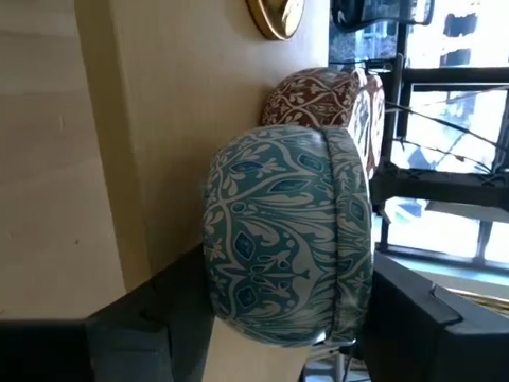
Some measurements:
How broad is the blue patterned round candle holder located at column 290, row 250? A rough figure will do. It's about 4 centimeters across.
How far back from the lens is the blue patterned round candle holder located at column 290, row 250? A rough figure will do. Roughly 8 centimeters from the viewpoint.
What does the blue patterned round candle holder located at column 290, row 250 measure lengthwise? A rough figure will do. Best guess, 6 centimeters.
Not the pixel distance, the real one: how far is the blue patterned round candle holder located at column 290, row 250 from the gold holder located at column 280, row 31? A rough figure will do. Around 10 centimeters, point to point.
